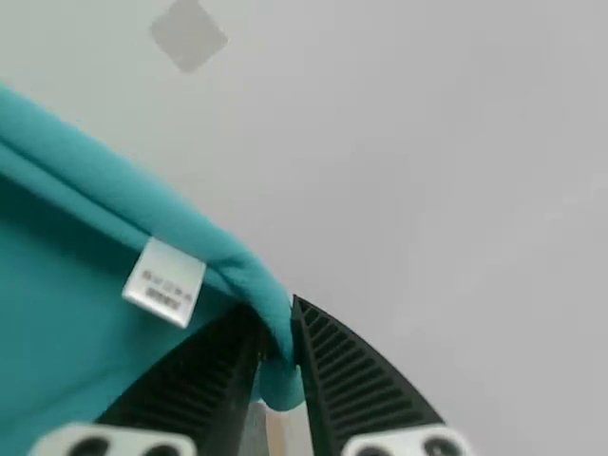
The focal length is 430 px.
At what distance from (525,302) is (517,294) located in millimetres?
12

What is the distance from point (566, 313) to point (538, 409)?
0.110 meters

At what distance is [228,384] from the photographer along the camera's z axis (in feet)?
0.305

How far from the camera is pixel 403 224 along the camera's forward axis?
469 mm

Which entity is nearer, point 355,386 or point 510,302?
point 355,386

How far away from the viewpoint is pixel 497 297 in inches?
18.87

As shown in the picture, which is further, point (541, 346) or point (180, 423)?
point (541, 346)

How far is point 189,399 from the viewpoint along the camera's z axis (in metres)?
0.087

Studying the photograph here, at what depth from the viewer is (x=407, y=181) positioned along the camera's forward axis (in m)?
0.452

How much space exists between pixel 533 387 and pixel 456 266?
0.154 meters

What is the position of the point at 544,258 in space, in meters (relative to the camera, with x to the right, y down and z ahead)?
(0.260, 0.037, 0.462)

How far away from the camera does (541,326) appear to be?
0.467m

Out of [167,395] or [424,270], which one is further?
[424,270]

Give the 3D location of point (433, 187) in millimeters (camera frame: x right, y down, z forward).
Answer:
(139, -39, 452)

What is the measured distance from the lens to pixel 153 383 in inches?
3.59

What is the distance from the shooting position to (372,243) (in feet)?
1.573

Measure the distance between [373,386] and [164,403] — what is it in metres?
0.043

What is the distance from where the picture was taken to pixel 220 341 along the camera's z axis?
4.24 inches

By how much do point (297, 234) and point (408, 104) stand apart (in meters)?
0.178

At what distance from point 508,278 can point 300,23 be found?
0.343 metres

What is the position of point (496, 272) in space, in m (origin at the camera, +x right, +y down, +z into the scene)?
(0.215, 0.052, 0.475)
